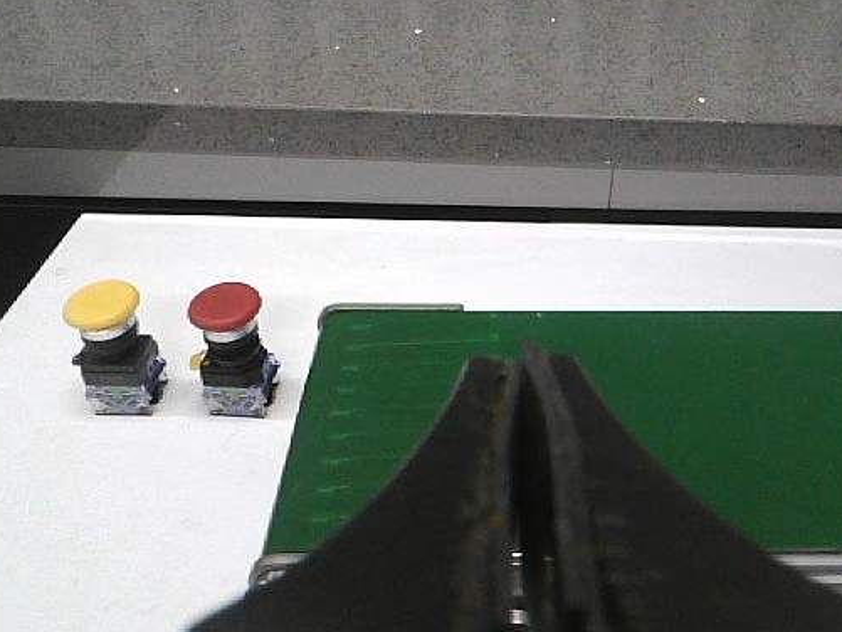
Can I get the width of the red button at pixel <224, 308>, in inches? Number only.
1.5
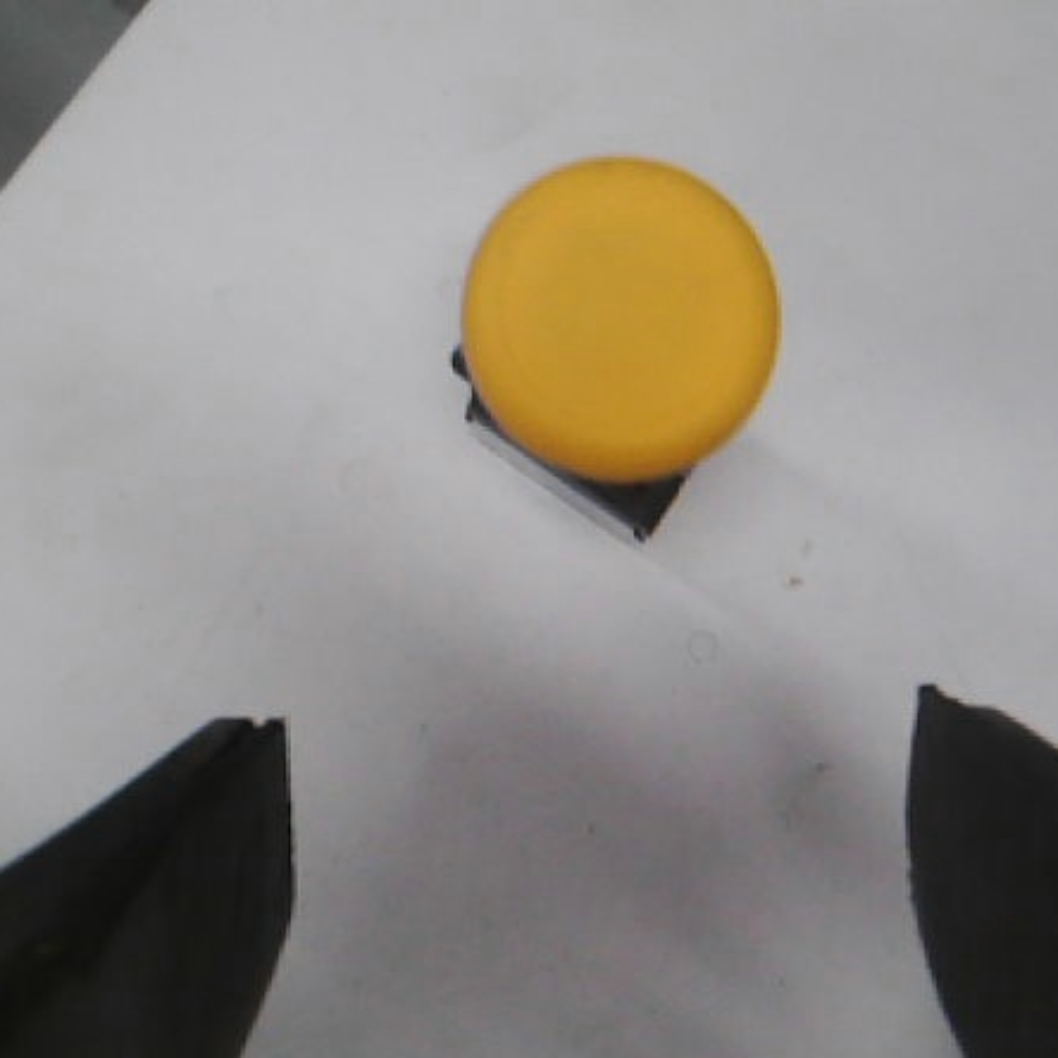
Can I get the width of the yellow button at pixel <620, 296>, in inches? Number only.
1.5
